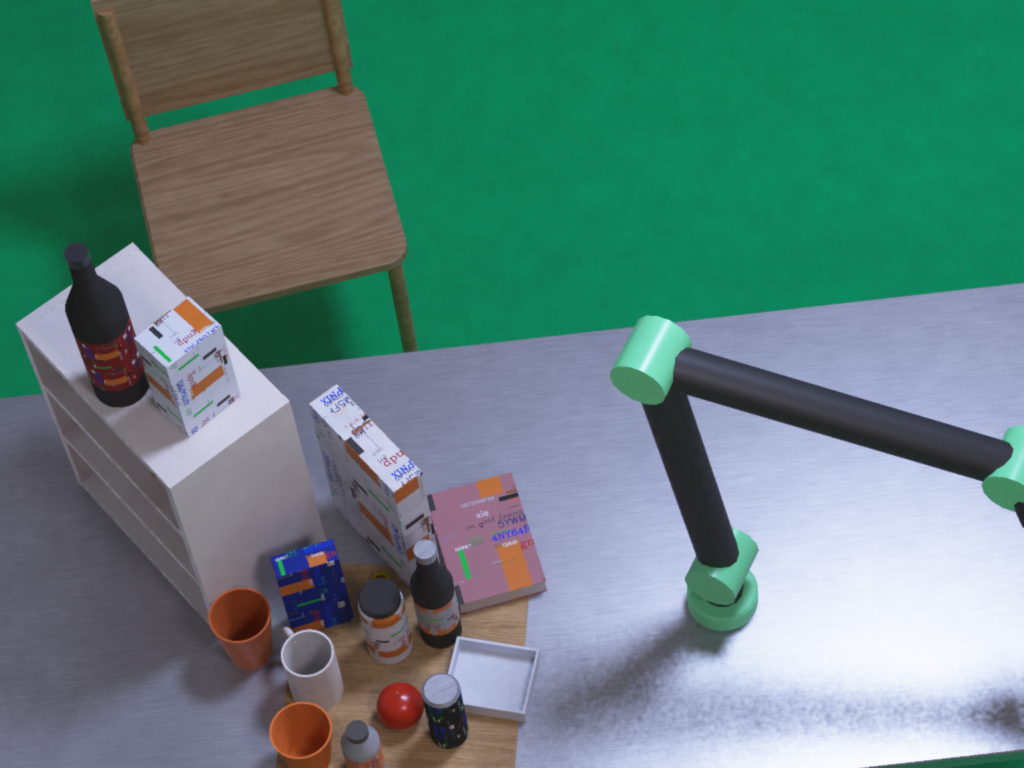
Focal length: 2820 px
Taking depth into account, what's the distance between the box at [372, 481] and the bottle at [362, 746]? 1.2 feet
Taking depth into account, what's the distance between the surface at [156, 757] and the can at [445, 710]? 1.4 feet
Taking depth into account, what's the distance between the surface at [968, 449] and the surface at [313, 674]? 3.1 feet
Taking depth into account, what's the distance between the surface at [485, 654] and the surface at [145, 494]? 1.7 feet
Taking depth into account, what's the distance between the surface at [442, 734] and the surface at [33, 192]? 7.2 feet
